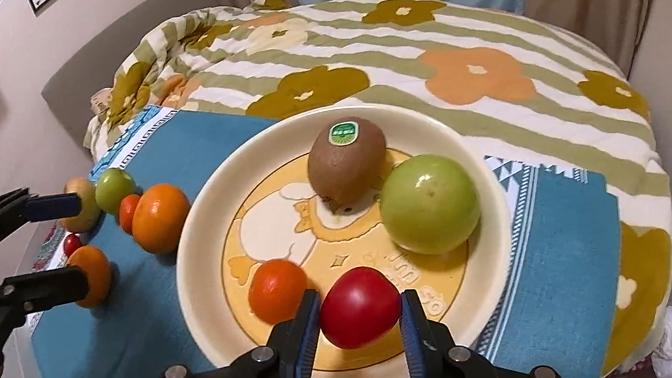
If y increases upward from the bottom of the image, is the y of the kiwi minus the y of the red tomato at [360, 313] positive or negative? positive
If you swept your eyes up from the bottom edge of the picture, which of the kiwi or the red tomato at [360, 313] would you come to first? the red tomato
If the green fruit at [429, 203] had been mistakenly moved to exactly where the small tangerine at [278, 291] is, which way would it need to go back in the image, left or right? right
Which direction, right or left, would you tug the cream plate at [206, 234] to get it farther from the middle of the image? left
